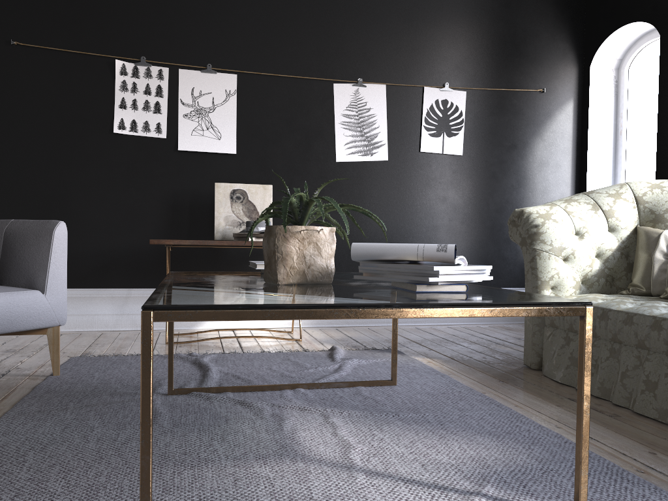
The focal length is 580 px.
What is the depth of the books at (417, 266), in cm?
178.8
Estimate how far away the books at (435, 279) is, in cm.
180.2
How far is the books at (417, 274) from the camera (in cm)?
181.6
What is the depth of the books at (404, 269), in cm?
179.7
